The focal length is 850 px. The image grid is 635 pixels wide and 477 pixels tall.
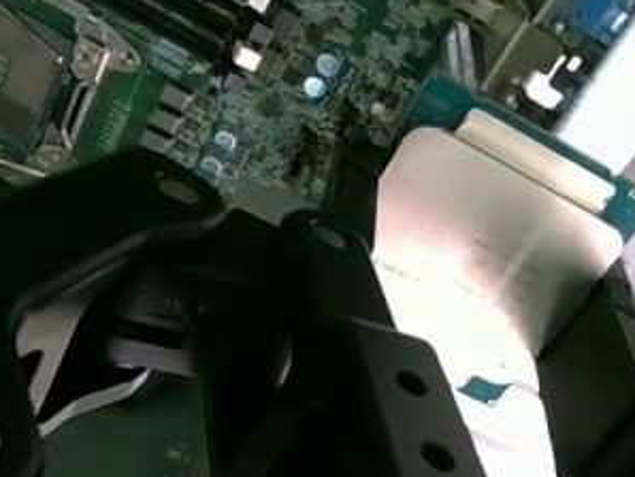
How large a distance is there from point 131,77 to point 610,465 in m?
0.253

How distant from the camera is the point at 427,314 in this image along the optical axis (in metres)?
0.148

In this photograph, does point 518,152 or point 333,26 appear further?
point 333,26

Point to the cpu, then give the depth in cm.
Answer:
[489, 220], 14.3 cm

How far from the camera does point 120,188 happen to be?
10.7 centimetres

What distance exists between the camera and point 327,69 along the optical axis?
0.309 metres

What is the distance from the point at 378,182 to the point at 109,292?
0.054 metres

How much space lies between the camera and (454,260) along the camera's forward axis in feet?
0.474

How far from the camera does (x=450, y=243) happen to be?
0.144 m

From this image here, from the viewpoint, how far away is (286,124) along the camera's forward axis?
12.95 inches

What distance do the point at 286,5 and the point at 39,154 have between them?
11.6cm

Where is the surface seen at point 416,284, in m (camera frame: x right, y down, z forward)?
(0.017, 0.008, 0.146)

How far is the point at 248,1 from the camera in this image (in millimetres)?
291

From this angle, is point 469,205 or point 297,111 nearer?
point 469,205

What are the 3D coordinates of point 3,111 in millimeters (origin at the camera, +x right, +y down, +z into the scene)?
(-118, -48, 338)

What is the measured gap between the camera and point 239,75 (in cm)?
31.7

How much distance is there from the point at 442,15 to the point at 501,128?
172mm
